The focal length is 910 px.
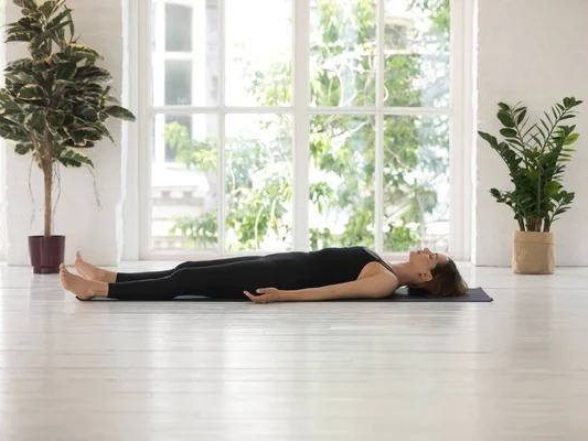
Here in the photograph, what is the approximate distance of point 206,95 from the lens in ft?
25.8

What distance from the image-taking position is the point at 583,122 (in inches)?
290

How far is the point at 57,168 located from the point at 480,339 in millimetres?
4445

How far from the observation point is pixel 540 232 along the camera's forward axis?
6.84 m

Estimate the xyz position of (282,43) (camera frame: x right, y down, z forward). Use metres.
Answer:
(-0.10, -1.53, 7.87)

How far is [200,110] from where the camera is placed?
25.7 ft

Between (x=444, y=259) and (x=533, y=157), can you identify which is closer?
(x=444, y=259)

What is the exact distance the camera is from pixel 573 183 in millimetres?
7380

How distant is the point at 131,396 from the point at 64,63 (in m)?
4.43

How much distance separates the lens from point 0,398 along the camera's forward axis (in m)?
2.67

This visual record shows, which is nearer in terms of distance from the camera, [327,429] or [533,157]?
[327,429]

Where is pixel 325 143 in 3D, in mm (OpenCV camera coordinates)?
(276, -662, 7854)

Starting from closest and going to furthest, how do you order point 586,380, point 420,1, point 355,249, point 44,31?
point 586,380
point 355,249
point 44,31
point 420,1

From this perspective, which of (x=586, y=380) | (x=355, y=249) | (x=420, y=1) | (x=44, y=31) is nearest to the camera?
(x=586, y=380)

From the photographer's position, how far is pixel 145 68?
7.84 meters

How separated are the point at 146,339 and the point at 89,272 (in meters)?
1.57

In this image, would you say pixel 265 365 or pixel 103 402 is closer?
pixel 103 402

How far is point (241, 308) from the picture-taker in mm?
4736

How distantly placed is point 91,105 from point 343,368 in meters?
4.19

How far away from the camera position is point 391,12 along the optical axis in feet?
25.7

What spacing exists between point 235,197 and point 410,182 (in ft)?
5.01

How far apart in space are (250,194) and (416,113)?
159 centimetres

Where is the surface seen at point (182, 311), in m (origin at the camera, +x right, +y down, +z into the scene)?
(-0.56, 0.46, 4.60)
